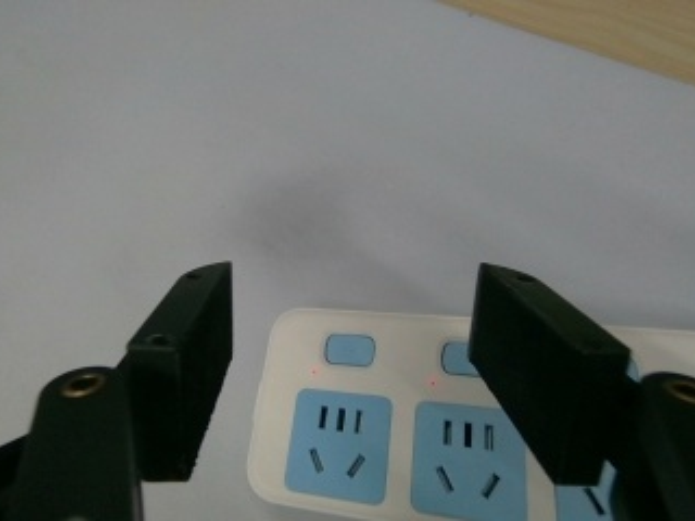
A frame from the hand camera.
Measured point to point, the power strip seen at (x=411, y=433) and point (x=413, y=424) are 0.3 centimetres apart.
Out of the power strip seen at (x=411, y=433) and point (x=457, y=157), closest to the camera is the power strip seen at (x=411, y=433).
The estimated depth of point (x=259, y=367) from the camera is 20.6 centimetres.
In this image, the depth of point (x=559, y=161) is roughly 22.5 centimetres.
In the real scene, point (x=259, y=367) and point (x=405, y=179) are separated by 11.4 centimetres, point to point.
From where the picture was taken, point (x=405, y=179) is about 23.5 centimetres away.
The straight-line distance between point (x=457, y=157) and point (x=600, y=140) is 6.3 centimetres.
